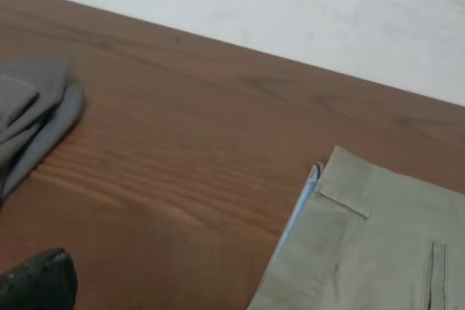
* **the khaki cloth at (x=390, y=236) L-R distance from jaws (cm; use signs: + is right):** +9.9
* **the khaki cloth at (x=390, y=236) forward offset from the fingertips along the gripper's axis (cm):** 21.1
